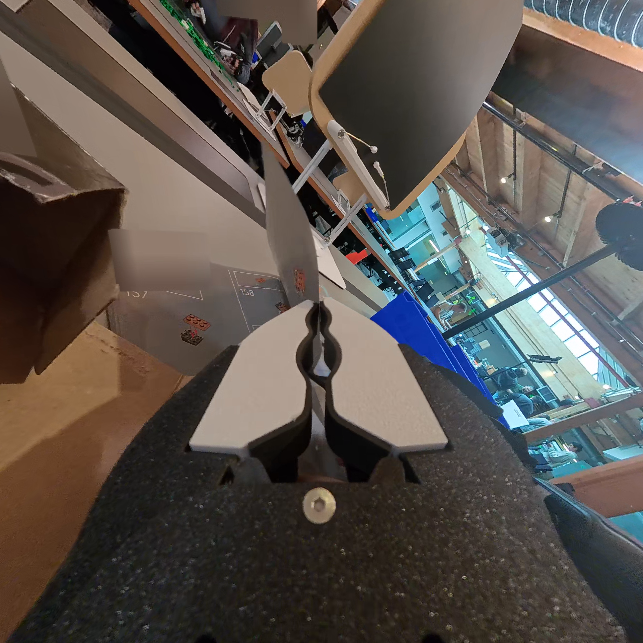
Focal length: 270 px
Between the point at x=349, y=197 and the point at x=134, y=45, the more distant from the lens is the point at x=349, y=197.
Between the point at x=163, y=214 and the point at x=570, y=213, the more distant from the lens is the point at x=570, y=213.
Between the point at x=509, y=89 and the point at x=528, y=185, the more distant from the lens is the point at x=528, y=185.
From the lens, the point at x=498, y=52 is about 0.51 m away.
The direct distance between the point at x=509, y=89 and the point at x=528, y=185 works out to 3.01 m.
The Euclidean distance from the point at x=349, y=197 to the point at x=134, y=45 measures 1.42 m.
